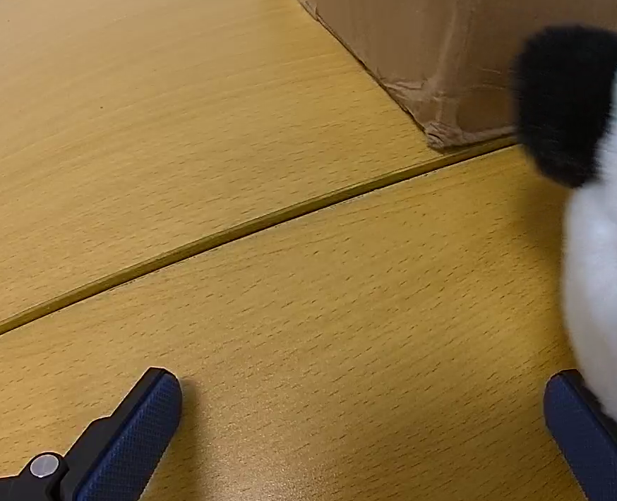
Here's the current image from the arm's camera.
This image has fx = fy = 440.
Is the surface at x=157, y=135 in excess of 40 cm from the lens? Return JSON. Answer: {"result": false}
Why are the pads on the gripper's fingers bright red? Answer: They aren't red; the pads are dark blue.
Who is nearer to the camera, the surface at x=450, y=377 or the surface at x=87, y=195? Return JSON. Answer: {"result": "surface at x=450, y=377"}
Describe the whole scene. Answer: A light brown wooden surface fills most of the view, with a seam running diagonally across it. The lower part of a brown cardboard box is at the top right, and a furry black and white object, perhaps a soft toy, is cut off by the right edge. Two dark blue gripper fingers reach in from the bottom corners.
How far back from the lens is the surface at x=142, y=394? (in centimetres) Return JSON. Answer: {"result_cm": 9.7}
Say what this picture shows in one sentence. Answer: A gripper's two fingers are over a wooden tabletop, with a fuzzy black and white object at the right edge and part of a cardboard box at the top.
If I'm looking through this camera, how far away is the wooden table at x=159, y=113? (in centimetres) Return JSON. Answer: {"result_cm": 20.1}
